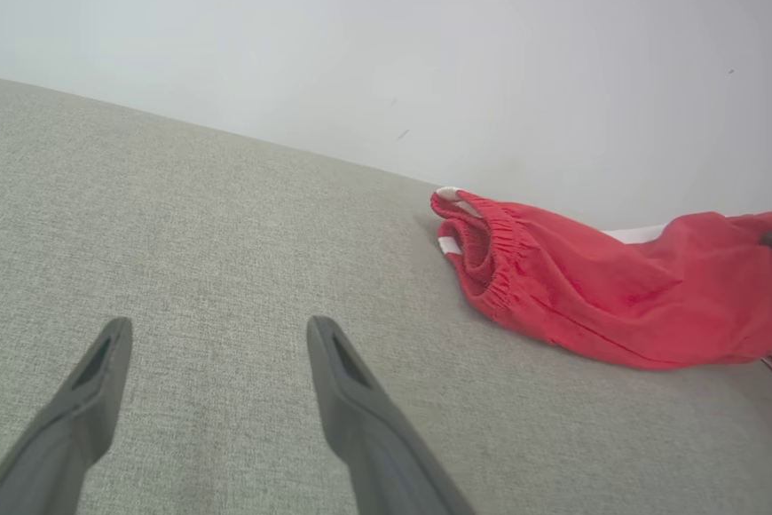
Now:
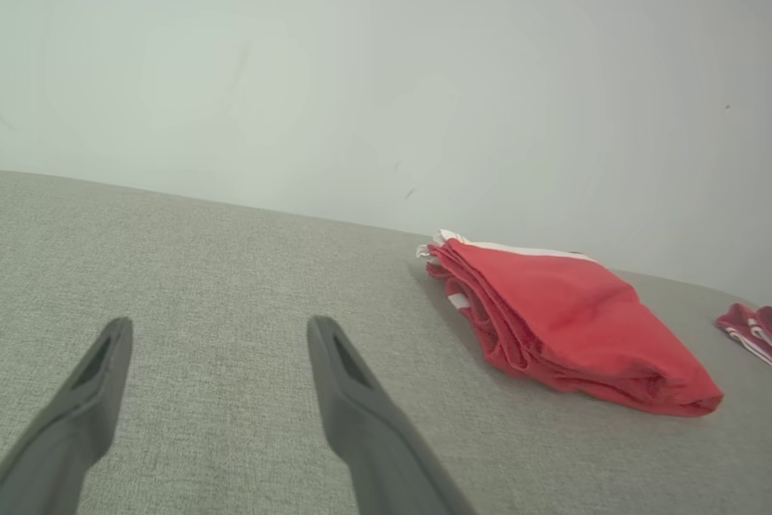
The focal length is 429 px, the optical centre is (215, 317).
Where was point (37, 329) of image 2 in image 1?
[4, 250]
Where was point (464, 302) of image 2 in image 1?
[455, 248]
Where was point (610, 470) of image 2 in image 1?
[578, 422]
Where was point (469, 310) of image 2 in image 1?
[460, 257]
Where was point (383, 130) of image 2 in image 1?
[385, 62]
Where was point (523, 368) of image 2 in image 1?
[507, 318]
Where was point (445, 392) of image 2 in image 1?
[429, 338]
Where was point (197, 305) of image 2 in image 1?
[180, 235]
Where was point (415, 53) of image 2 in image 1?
out of view
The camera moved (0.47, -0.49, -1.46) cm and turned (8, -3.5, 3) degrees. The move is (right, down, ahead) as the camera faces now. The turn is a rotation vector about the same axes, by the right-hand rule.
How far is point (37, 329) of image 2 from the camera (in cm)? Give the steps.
In image 1: (4, 250)
Lens distortion: small
Corrected for the turn = (4, 250) rotated by (-8, 3.5, -3) degrees = (36, 321)
Disparity in y = 321 - 329 = -8 px, too small to triangulate
Estimated depth ≈ 25.6 cm
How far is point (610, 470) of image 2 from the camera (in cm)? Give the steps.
In image 1: (578, 422)
Lens distortion: too large to triangulate
Estimated depth ≈ 22.9 cm
